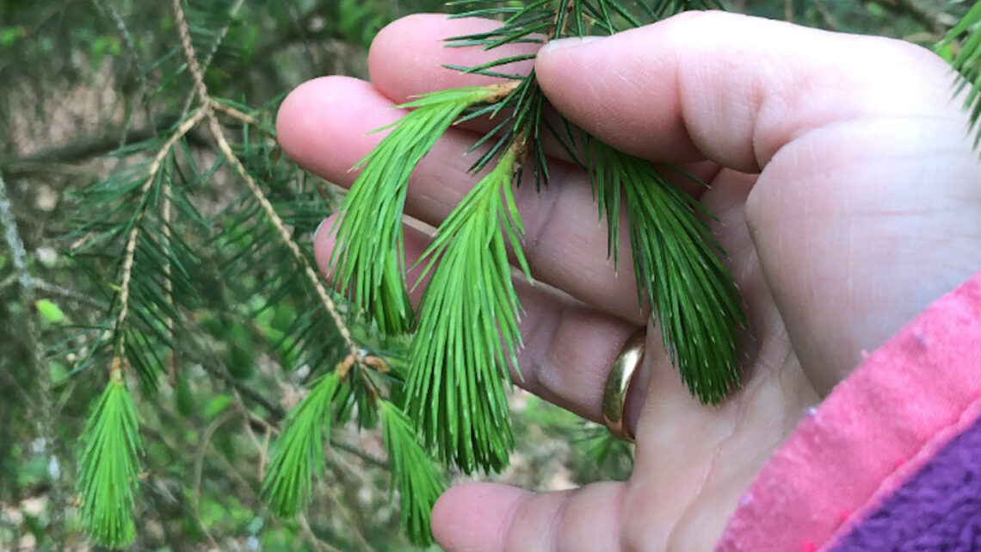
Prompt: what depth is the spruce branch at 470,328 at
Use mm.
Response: 169

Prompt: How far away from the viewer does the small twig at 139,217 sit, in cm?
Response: 22.4

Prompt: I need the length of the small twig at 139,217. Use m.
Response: 0.055

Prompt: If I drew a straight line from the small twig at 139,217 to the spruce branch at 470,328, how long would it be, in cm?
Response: 9.4

